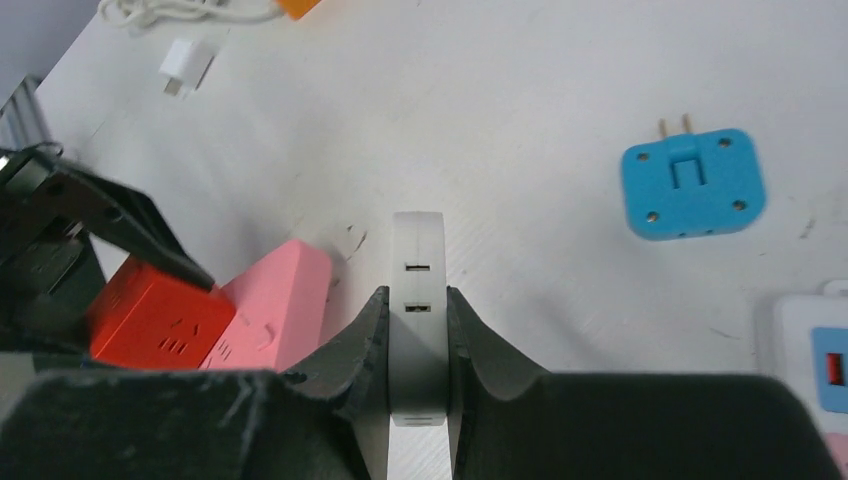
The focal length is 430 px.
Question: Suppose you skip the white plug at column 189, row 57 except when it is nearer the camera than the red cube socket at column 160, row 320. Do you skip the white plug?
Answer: Yes.

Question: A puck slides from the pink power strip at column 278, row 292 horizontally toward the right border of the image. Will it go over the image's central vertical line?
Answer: Yes.

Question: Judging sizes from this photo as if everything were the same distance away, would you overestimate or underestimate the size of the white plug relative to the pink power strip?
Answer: Underestimate.

